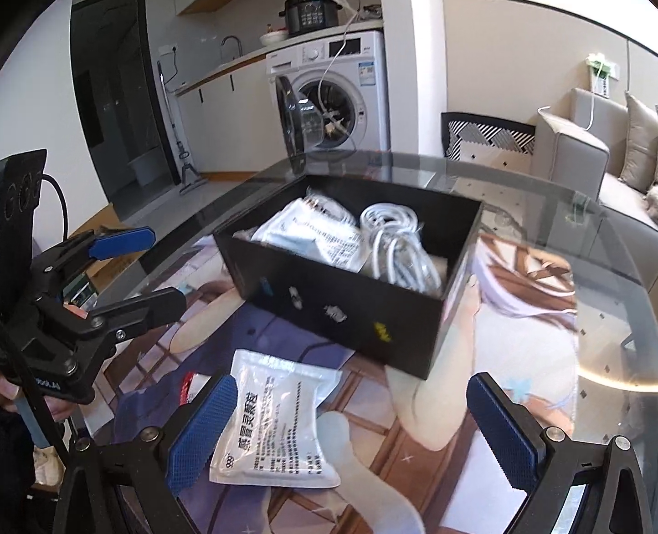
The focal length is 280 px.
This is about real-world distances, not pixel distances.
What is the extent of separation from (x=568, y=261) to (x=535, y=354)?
0.164 m

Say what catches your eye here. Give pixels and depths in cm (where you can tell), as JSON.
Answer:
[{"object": "black open box", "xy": [339, 310], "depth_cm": 16.8}, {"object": "round glass table", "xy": [613, 265]}, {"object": "white soft packet", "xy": [278, 424], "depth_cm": 13.4}]

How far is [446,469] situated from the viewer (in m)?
0.113

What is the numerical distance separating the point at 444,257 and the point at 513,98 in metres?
1.499

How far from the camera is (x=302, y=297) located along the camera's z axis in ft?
0.605

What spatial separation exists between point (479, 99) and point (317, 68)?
0.881 m

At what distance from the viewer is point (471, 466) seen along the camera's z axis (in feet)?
0.361

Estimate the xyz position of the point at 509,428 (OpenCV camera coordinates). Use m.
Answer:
(0.055, 0.049, 0.062)

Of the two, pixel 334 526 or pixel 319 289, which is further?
pixel 319 289

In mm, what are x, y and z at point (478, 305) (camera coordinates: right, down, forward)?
(121, 29, 202)

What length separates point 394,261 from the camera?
157 millimetres

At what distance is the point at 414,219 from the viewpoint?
0.213m

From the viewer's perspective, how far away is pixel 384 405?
0.502 feet

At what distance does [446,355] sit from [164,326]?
25.5cm

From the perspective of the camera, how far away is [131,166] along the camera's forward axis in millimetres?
2544

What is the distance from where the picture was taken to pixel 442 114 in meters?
1.295

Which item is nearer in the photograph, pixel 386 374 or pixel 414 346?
pixel 414 346

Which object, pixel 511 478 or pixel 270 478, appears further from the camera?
pixel 270 478
